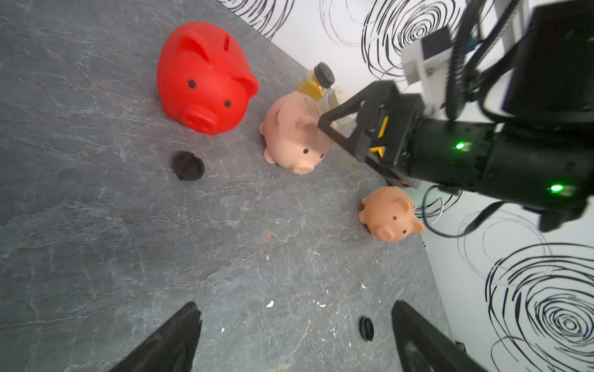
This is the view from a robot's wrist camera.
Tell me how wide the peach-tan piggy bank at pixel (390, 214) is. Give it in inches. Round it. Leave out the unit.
4

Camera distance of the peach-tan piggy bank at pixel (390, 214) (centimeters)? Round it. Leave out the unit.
42

